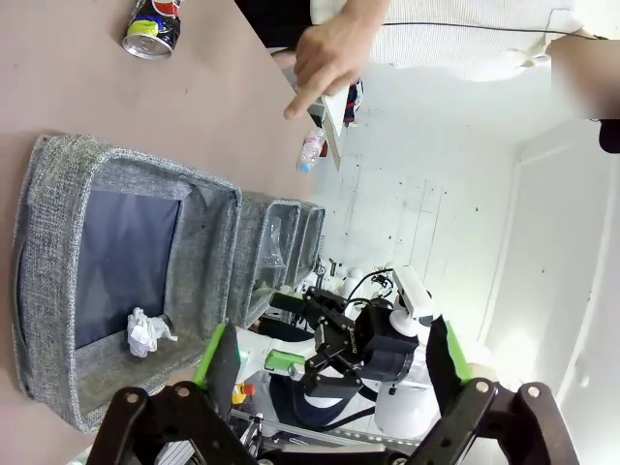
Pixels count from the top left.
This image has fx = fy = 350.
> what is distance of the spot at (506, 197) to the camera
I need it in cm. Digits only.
358.3
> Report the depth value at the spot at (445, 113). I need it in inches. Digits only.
133.0
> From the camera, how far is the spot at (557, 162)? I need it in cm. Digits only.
253.6
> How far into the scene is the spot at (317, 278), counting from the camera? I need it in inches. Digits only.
87.8
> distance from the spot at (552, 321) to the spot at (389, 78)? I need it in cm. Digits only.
248.4
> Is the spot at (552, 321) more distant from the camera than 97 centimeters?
Yes
